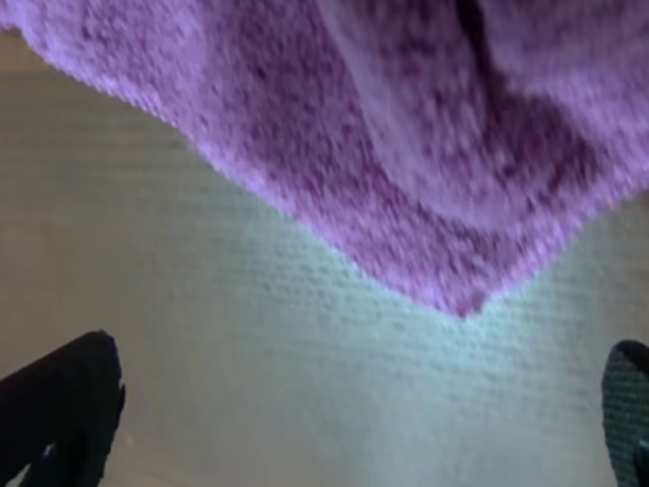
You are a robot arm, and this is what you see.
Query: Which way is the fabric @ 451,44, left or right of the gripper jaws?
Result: Right
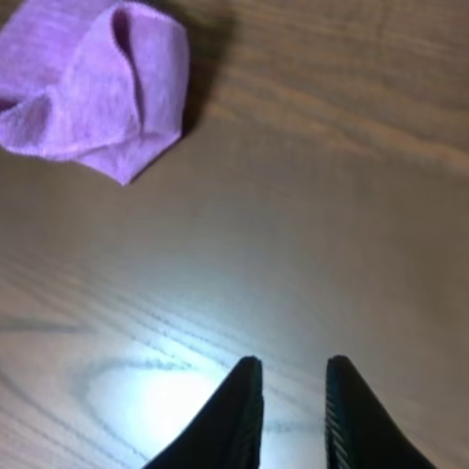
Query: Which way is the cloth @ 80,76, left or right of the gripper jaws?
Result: Left
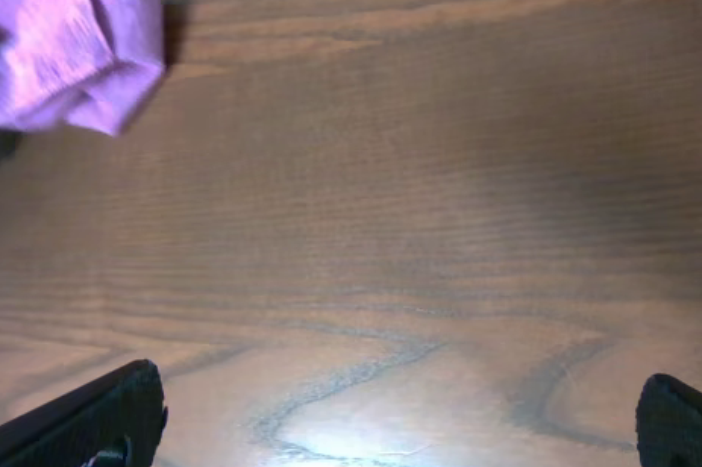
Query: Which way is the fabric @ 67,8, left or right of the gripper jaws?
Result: Left
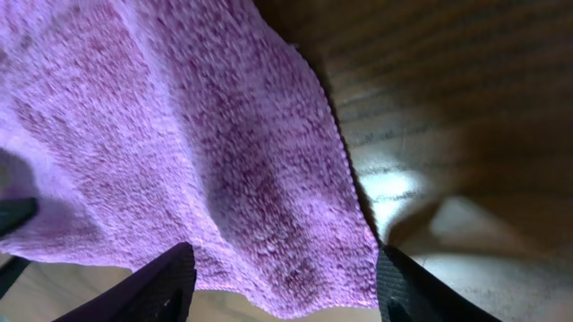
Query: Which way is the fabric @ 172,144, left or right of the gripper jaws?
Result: Left
